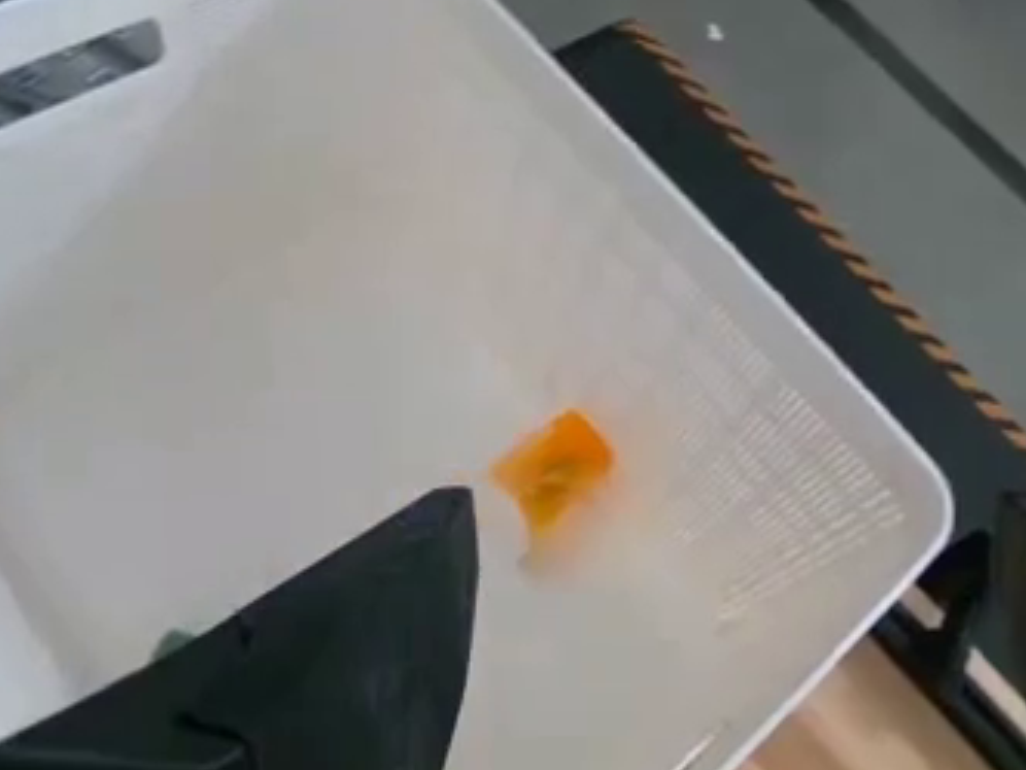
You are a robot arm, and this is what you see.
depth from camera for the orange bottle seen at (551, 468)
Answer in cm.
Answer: about 52.9 centimetres
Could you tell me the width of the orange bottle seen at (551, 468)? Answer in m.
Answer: about 0.057 metres
